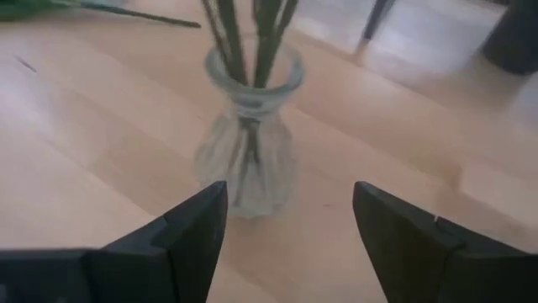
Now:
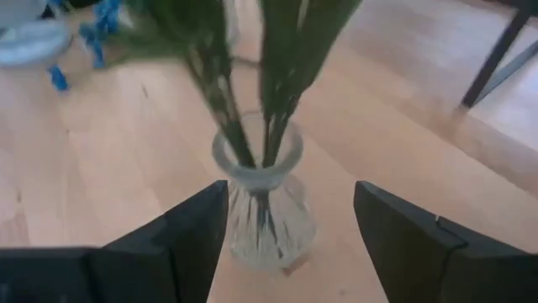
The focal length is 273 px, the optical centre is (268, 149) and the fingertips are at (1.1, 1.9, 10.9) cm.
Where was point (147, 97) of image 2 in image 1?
[34, 70]
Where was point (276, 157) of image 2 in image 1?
[269, 79]
